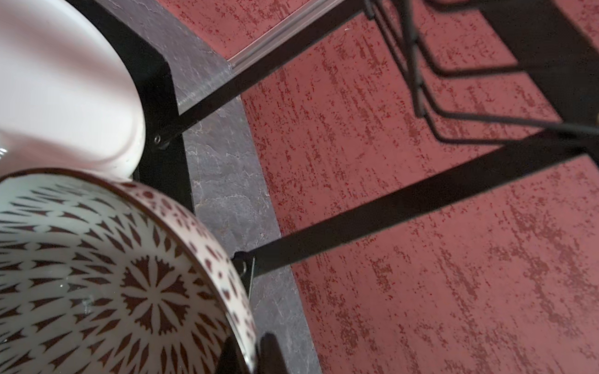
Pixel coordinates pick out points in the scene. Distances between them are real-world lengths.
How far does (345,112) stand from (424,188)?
0.40 metres

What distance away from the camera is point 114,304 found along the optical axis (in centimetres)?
12.3

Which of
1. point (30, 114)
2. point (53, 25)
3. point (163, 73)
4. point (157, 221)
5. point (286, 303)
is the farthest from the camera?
point (286, 303)

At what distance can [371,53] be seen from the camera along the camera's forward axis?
51.9 cm

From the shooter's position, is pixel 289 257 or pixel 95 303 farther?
pixel 289 257

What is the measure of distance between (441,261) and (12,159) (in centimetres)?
46.8

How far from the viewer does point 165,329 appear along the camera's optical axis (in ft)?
0.41

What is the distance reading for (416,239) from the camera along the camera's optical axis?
46.5 centimetres

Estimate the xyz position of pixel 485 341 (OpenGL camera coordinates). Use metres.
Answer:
(0.218, -0.174, -0.426)

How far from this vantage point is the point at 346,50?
53.6 cm

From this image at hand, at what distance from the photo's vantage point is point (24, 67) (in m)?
0.10

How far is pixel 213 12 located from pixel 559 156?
1.580 feet

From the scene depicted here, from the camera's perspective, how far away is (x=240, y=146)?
0.44m

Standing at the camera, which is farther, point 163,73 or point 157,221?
point 163,73

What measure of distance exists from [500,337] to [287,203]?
316 mm

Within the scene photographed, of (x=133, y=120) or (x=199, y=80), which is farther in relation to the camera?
(x=199, y=80)

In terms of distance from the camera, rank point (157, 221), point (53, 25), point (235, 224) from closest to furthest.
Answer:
point (157, 221) < point (53, 25) < point (235, 224)

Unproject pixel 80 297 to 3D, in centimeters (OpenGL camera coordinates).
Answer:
(-9.2, -4.4, -11.7)

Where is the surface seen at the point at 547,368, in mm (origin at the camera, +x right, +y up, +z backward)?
(269, -189, -405)

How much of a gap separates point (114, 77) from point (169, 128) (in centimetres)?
5.5

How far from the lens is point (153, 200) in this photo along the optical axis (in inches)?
2.98

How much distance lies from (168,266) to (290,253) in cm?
6.0

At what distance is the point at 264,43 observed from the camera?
560mm
